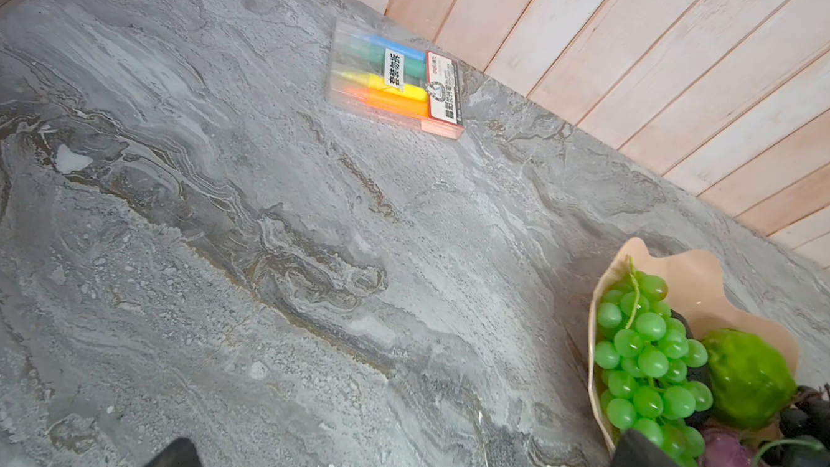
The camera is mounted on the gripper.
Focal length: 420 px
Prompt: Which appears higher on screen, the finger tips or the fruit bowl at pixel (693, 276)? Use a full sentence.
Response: In the image, the fruit bowl at pixel (693, 276) appears higher than the finger tips.

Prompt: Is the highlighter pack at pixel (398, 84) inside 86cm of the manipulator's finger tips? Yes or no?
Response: Yes.

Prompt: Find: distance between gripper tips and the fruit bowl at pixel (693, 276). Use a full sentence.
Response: Distance from the claw tips to the fruit bowl at pixel (693, 276) is estimated at 14.7in.

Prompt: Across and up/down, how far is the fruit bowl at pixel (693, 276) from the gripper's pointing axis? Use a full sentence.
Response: The alignment correction needed for the fruit bowl at pixel (693, 276) in the gripper's own frame is 10.0in to the right and 4.9in down.

